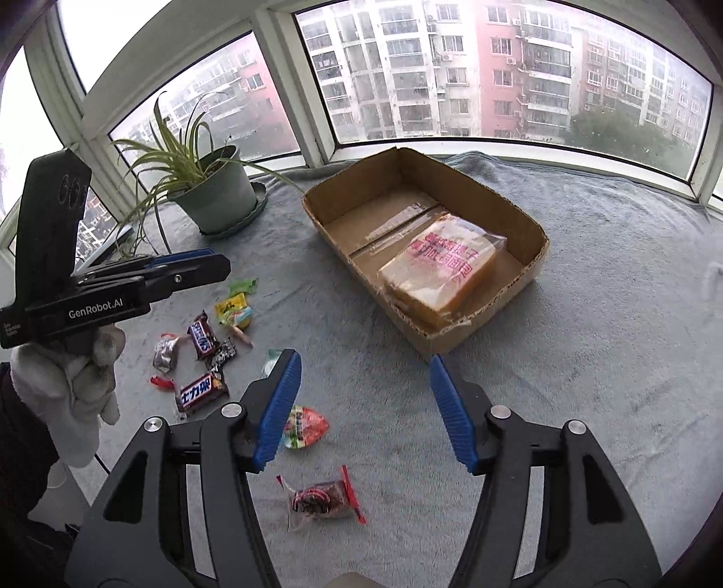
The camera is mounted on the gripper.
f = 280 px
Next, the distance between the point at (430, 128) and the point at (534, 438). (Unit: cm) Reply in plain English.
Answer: The Euclidean distance from the point at (430, 128) to the point at (534, 438) measures 49.2 cm.
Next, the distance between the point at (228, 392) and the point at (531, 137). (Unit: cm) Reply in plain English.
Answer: The Euclidean distance from the point at (228, 392) to the point at (531, 137) measures 60.0 cm.
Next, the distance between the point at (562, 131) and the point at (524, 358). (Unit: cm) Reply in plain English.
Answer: The Euclidean distance from the point at (562, 131) to the point at (524, 358) measures 41.6 cm.
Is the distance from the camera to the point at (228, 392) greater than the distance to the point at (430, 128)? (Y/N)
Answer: N
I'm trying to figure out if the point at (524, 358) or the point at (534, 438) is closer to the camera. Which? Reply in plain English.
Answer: In this photo, of the point at (524, 358) and the point at (534, 438), the one closer to the camera is the point at (534, 438).
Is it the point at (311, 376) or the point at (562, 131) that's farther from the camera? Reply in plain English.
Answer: Of the point at (311, 376) and the point at (562, 131), the one with the larger depth is the point at (562, 131).
